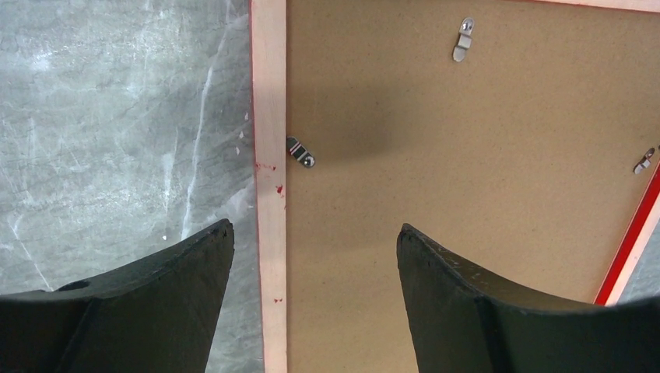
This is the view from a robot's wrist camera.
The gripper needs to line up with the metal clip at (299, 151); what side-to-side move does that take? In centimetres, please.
Left by 1.1 centimetres
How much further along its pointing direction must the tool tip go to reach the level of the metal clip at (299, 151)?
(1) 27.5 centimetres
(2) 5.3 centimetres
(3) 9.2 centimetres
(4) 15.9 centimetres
2
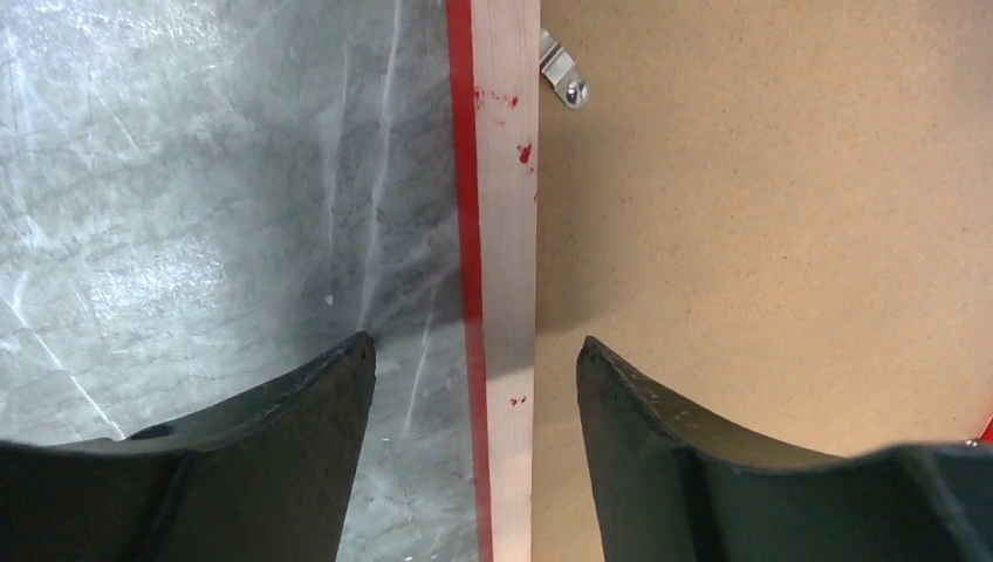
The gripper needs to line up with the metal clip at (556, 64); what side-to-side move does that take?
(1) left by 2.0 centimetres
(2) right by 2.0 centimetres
2
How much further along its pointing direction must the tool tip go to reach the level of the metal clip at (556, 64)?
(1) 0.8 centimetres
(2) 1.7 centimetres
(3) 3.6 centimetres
3
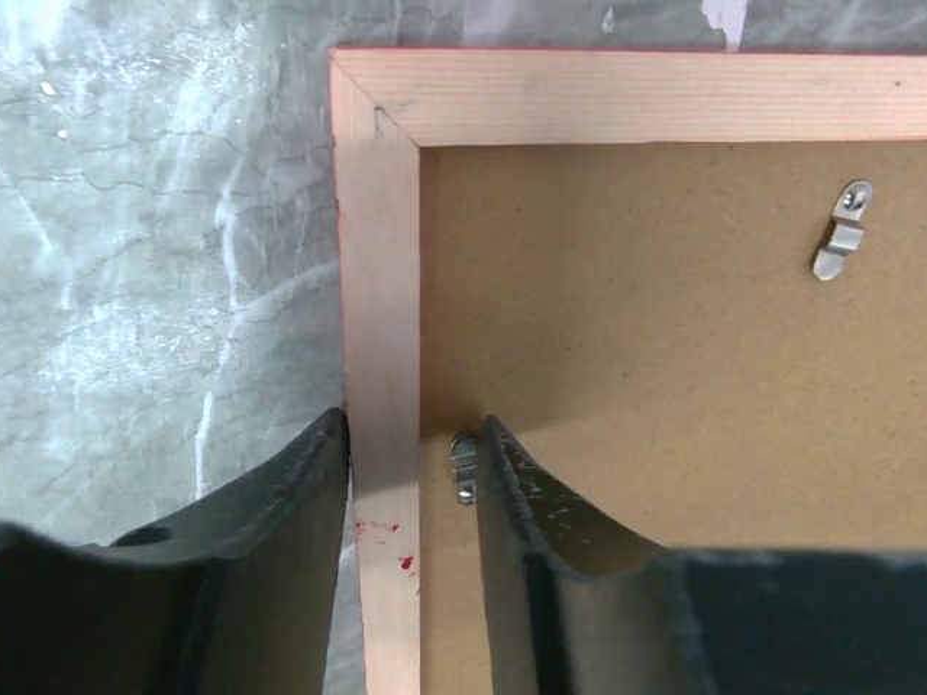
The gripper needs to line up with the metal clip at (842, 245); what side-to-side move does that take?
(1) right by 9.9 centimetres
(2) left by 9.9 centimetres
1
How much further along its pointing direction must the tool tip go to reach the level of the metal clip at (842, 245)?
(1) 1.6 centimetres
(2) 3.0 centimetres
2
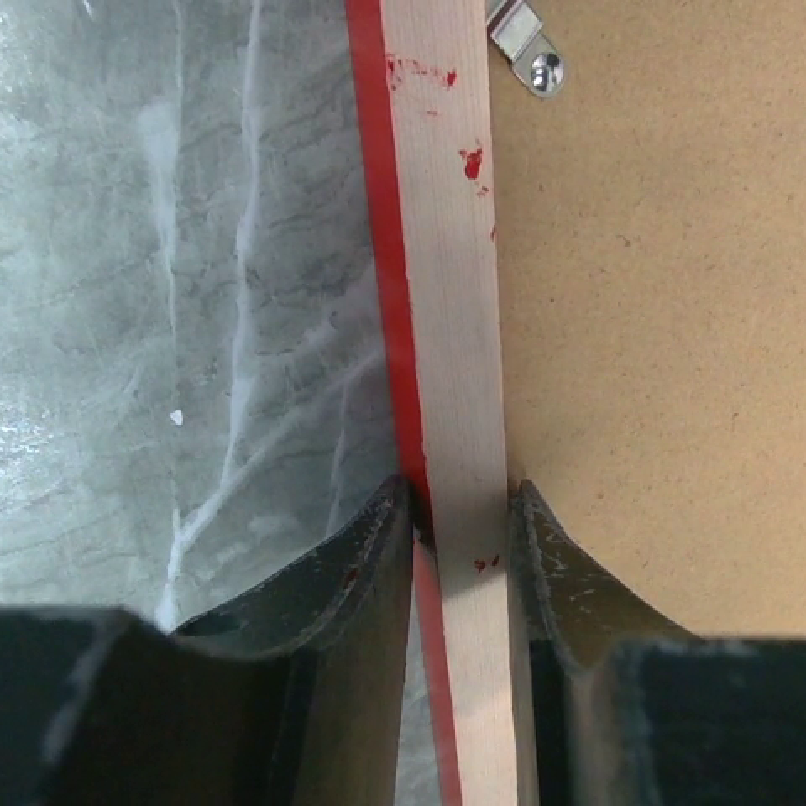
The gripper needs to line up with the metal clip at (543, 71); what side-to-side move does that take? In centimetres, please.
Right by 1.4 centimetres
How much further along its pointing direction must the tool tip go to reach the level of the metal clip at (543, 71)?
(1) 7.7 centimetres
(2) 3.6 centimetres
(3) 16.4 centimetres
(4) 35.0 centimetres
2
